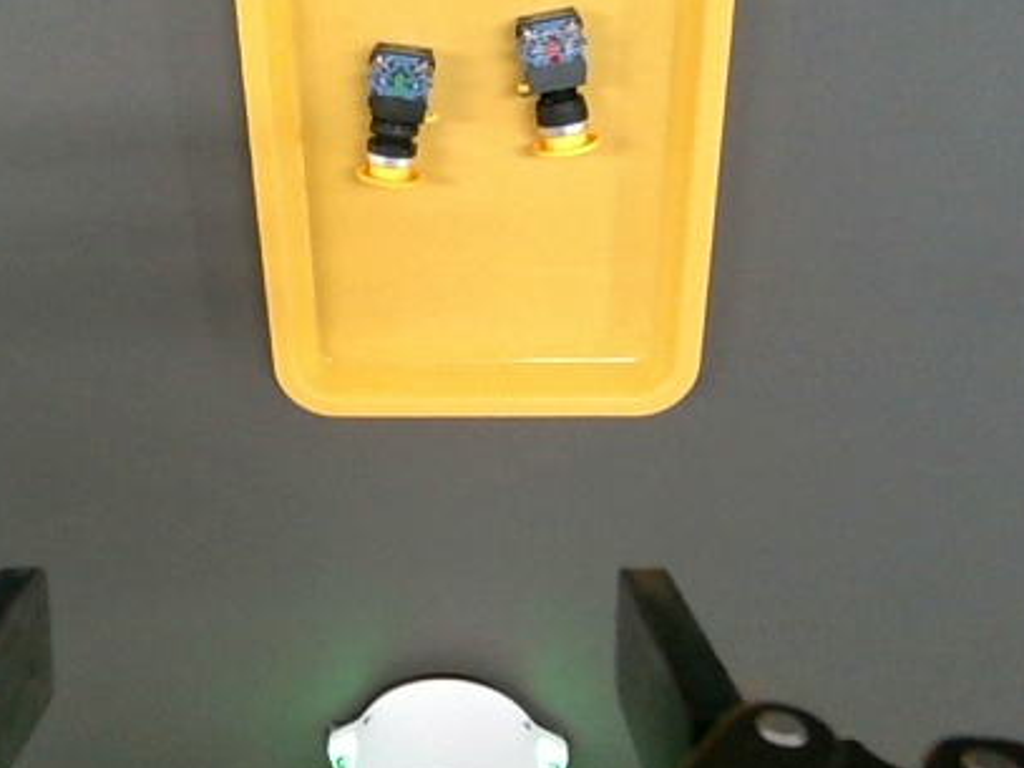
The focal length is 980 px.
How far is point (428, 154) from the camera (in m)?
0.59
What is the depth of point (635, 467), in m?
0.66
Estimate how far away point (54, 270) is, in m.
0.64
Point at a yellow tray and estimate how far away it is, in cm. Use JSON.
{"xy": [519, 283], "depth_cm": 61.5}
